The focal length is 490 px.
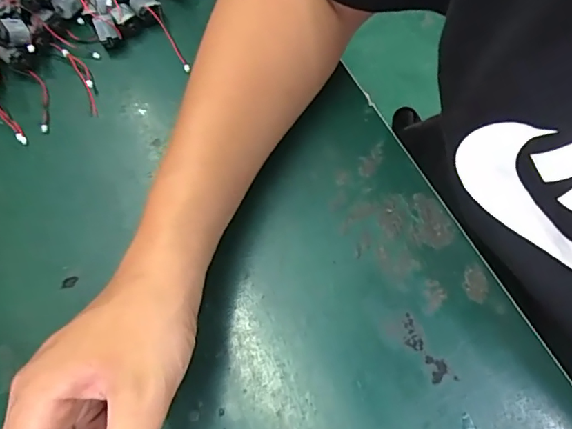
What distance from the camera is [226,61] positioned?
0.995 ft

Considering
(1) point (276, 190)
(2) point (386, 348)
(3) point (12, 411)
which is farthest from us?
(1) point (276, 190)

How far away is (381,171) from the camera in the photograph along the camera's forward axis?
1.135ft

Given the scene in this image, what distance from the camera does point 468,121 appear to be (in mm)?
276

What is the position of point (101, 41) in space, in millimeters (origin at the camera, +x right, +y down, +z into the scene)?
(-147, -138, 400)

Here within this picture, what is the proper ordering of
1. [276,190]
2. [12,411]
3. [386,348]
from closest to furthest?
[12,411]
[386,348]
[276,190]

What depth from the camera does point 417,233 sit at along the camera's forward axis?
0.327 metres

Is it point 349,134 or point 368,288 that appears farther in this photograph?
point 349,134

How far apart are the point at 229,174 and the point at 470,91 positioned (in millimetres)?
148

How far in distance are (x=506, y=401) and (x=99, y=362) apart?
0.225 m

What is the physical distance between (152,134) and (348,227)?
163 millimetres

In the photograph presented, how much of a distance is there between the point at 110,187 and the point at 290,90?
14.9cm

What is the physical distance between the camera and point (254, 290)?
322 millimetres

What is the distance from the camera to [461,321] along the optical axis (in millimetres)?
302

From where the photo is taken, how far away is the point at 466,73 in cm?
25.8

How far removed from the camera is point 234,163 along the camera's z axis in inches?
12.03

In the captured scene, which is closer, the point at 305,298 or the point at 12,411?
the point at 12,411

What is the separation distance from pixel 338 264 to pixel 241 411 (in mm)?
107

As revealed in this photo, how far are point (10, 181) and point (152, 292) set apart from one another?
18.4 centimetres

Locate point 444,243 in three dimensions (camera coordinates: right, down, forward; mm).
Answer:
(105, 19, 320)

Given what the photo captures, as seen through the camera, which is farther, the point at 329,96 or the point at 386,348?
the point at 329,96

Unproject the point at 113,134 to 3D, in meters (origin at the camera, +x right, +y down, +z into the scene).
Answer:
(-0.131, -0.061, 0.382)

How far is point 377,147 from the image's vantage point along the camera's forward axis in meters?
0.354
